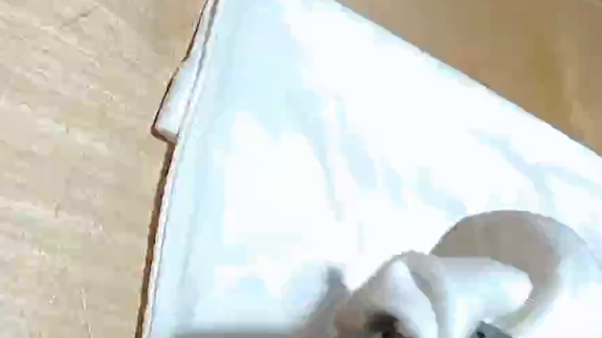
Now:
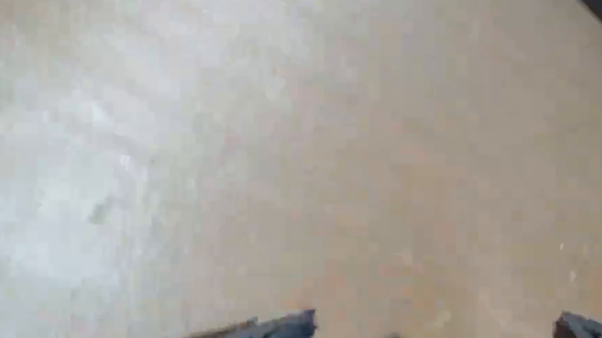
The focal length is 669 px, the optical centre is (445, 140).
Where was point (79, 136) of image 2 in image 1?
out of view
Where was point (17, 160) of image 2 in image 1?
out of view
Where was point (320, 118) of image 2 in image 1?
out of view
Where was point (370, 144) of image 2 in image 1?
out of view
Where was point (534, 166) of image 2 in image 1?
out of view
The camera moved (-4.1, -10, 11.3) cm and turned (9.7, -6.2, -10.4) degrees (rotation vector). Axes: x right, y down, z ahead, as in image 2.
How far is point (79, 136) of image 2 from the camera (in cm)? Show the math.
Match in image 1: out of view, so can't triangulate
Depth ≈ 12.8 cm
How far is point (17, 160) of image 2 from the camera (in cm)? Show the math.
Match in image 1: out of view, so can't triangulate
Depth ≈ 11.8 cm
